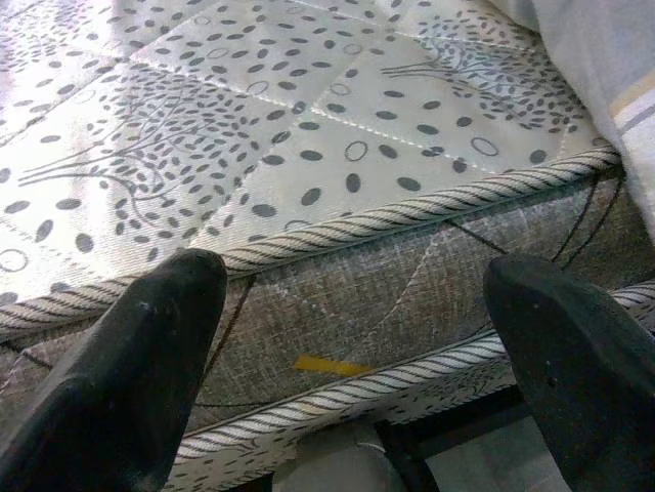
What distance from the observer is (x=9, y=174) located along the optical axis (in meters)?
0.16

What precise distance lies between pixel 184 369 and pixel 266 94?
137mm

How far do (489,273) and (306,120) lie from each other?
0.338ft

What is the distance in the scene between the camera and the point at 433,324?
15.4 cm

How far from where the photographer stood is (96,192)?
0.495ft

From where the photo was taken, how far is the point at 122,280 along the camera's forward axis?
12.8cm

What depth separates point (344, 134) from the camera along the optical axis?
16.4 cm

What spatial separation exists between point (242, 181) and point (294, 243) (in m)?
0.04

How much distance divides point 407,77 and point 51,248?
15.8 cm

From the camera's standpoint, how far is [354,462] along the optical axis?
0.21m

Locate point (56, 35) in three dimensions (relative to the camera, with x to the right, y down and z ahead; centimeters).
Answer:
(-14.8, -11.3, 22.2)

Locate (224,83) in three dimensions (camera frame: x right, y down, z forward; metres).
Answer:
(-0.049, -0.074, 0.188)

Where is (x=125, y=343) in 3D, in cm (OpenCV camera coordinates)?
(-3.1, 1.5, 6.2)

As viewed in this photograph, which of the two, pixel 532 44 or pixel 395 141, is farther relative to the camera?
pixel 532 44

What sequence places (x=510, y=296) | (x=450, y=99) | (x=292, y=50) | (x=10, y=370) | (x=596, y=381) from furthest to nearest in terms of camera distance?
(x=292, y=50)
(x=450, y=99)
(x=10, y=370)
(x=510, y=296)
(x=596, y=381)

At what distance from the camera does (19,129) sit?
0.17 metres

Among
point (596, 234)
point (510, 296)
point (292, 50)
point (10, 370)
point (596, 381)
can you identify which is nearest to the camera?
point (596, 381)

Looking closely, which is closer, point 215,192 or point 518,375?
point 518,375

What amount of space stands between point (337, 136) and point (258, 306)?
0.243ft

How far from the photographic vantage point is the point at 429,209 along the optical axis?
0.449 feet

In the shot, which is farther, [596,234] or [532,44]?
[532,44]

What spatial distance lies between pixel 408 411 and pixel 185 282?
0.21 meters

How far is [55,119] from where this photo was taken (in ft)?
0.58
